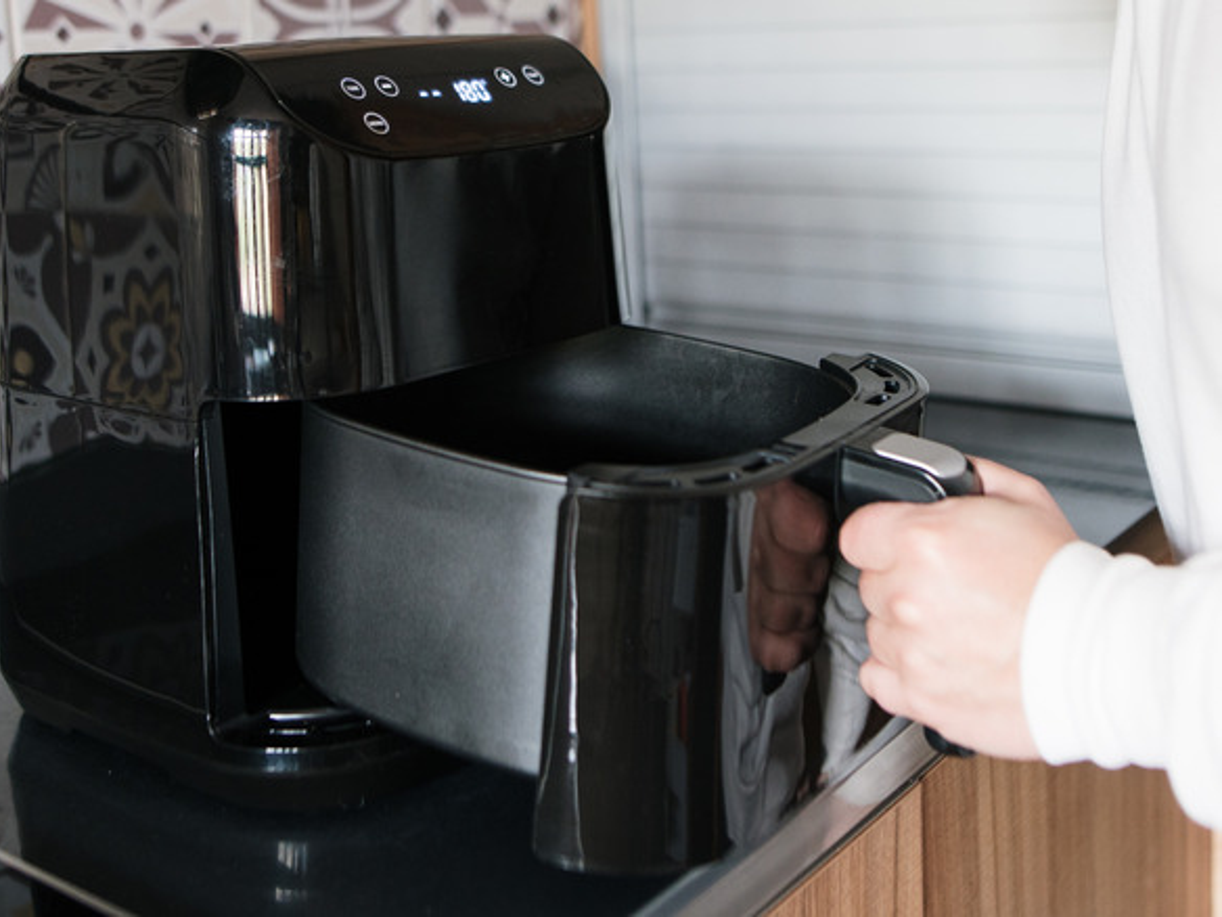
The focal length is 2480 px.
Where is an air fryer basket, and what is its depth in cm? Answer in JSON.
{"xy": [574, 541], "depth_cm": 87.8}
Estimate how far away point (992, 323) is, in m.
1.560
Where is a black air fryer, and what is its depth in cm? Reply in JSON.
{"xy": [402, 449], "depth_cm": 92.4}
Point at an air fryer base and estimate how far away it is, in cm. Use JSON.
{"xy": [208, 750], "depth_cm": 100.9}
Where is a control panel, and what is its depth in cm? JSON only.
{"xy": [438, 91], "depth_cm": 98.3}
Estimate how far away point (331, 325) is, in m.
0.948
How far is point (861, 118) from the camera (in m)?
1.600
